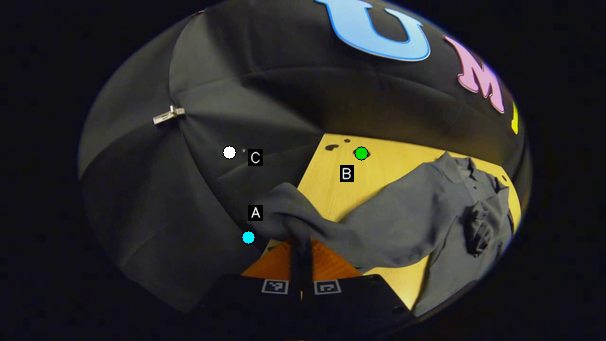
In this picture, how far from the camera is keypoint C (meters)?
Around 0.446 metres
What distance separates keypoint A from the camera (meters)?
Around 0.539 metres
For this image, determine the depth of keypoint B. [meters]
Around 0.433 metres
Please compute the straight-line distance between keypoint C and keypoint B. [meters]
Around 0.416 metres
